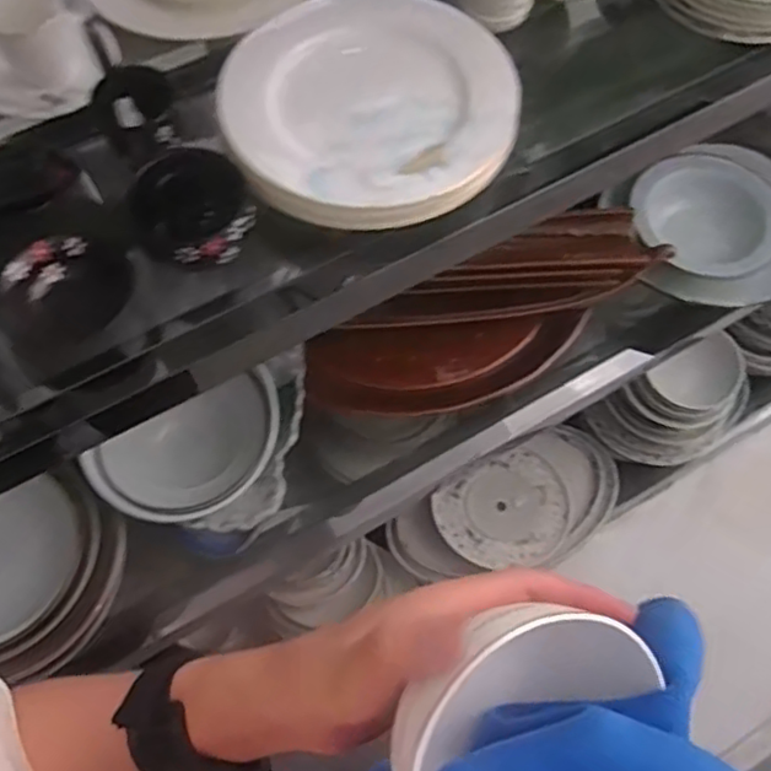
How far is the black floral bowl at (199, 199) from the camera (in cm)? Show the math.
Opposite edges: (128, 207), (255, 207)
Physical size ≈ 10.9 cm
Apparent size = 255 - 128 = 127 px
Focal length ≈ 730 px
Distance = focal length * physical size / apparent size = 730 * 10.9 / 127 = 62.7 cm
